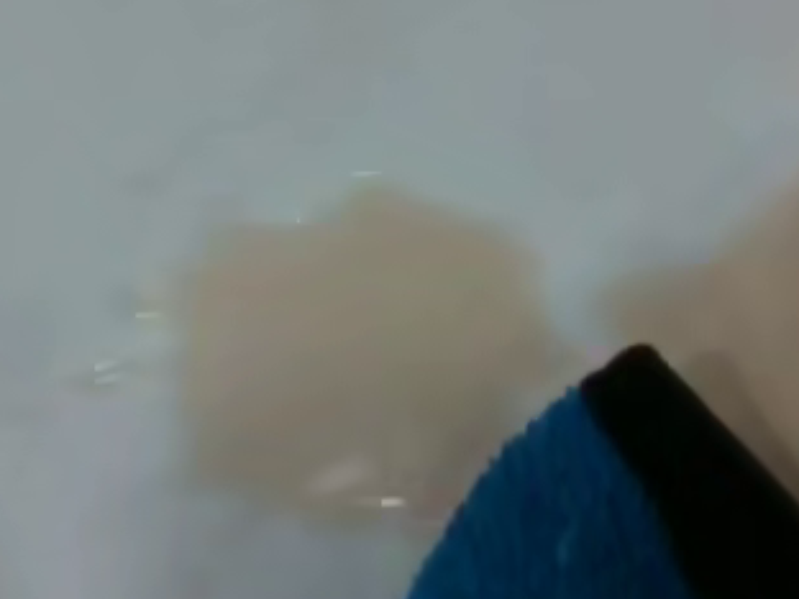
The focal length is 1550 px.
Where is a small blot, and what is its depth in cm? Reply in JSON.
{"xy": [344, 351], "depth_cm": 21.4}
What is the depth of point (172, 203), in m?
0.23
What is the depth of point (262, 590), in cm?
22.1
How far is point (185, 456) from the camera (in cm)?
22.7
